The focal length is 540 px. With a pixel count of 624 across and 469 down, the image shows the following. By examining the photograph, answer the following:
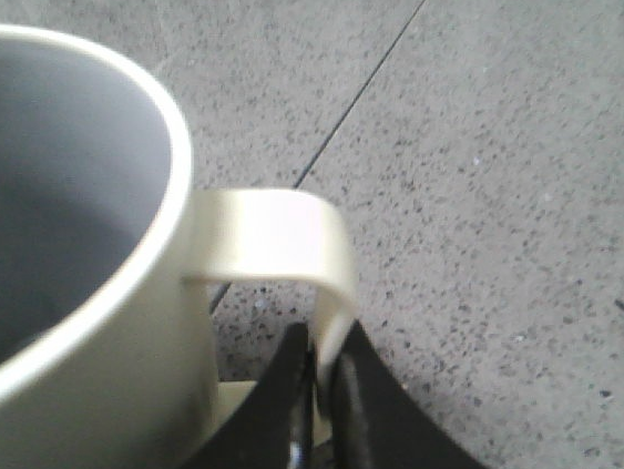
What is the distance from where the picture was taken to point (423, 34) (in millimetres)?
299

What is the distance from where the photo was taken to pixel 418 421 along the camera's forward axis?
77mm

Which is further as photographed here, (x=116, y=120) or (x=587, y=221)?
(x=587, y=221)

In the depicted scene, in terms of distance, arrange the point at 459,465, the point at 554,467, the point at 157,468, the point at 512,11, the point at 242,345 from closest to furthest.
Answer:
the point at 459,465 → the point at 157,468 → the point at 554,467 → the point at 242,345 → the point at 512,11

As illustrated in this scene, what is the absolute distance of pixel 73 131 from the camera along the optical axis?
0.111m

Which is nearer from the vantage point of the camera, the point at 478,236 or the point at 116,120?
the point at 116,120

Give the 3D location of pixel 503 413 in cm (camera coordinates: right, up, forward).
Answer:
(5.4, -5.0, 15.5)

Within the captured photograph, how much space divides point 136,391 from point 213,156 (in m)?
0.163

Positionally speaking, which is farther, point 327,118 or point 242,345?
point 327,118

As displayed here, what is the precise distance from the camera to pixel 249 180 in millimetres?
224

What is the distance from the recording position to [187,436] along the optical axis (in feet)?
0.356

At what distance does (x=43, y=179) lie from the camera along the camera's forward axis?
0.120m

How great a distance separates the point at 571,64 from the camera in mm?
273

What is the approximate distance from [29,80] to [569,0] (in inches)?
12.51

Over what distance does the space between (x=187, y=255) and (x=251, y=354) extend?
0.089m

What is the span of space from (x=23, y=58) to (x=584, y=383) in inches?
6.41

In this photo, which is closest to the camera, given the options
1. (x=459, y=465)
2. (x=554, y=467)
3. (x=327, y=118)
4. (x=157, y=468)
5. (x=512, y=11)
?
(x=459, y=465)

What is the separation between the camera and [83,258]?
138 mm

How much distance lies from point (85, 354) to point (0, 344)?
100 millimetres

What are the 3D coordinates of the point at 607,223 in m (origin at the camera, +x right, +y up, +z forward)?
(0.109, 0.004, 0.200)

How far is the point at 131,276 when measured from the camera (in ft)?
0.234

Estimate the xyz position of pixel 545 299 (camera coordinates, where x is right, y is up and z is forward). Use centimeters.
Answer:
(7.6, -2.1, 17.9)

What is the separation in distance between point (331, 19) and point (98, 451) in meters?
0.284
